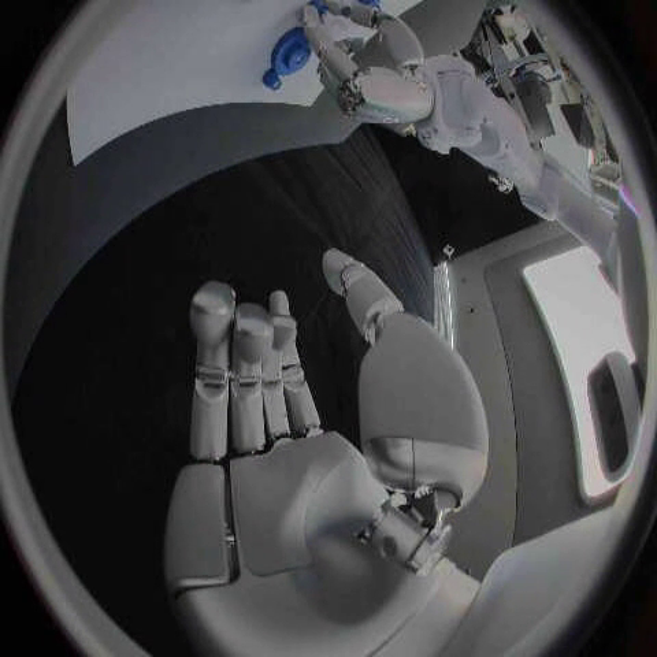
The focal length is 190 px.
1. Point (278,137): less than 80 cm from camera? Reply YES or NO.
YES
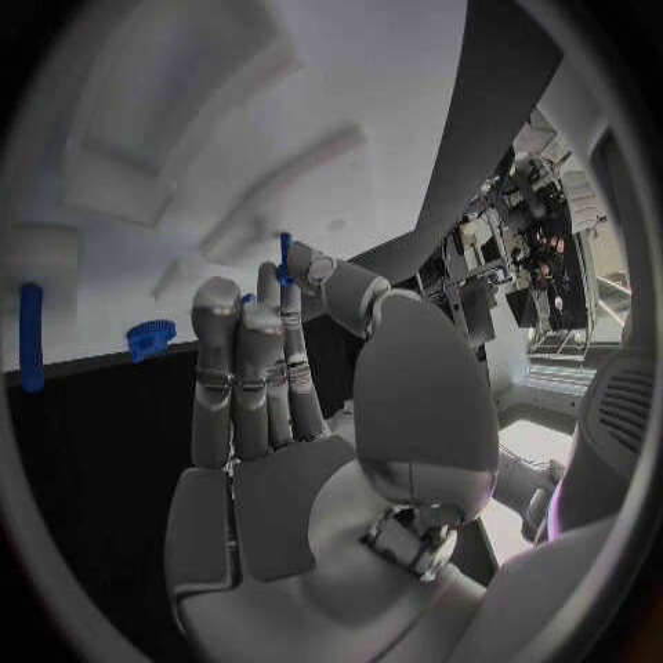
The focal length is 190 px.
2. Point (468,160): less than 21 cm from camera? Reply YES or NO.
YES
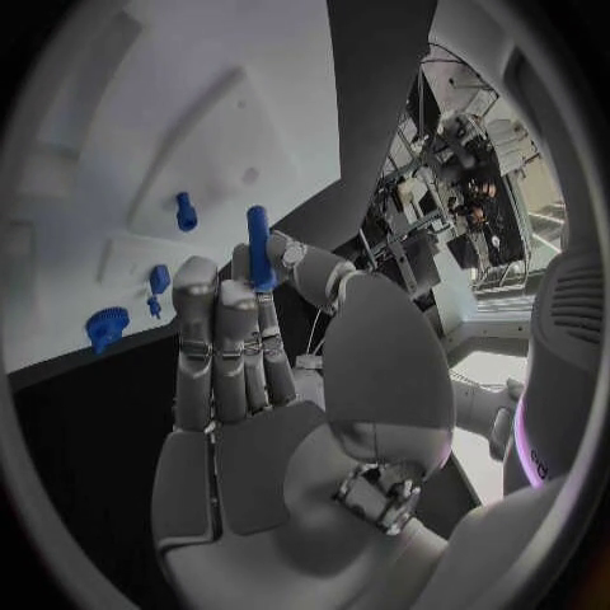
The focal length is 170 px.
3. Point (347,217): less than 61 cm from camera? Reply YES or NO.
YES
